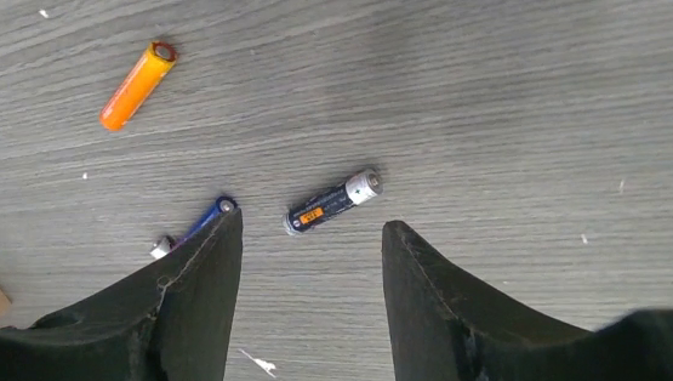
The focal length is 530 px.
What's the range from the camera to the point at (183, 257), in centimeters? Roughly 10.8 cm from the viewpoint.
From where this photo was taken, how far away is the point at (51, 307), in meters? It's 0.300 m away.
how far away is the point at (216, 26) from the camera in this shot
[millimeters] About 173 mm.
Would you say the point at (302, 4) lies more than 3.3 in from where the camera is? yep
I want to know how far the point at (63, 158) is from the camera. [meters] It's about 0.229 m away.
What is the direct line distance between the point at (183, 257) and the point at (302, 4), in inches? Best guess: 3.6 in.
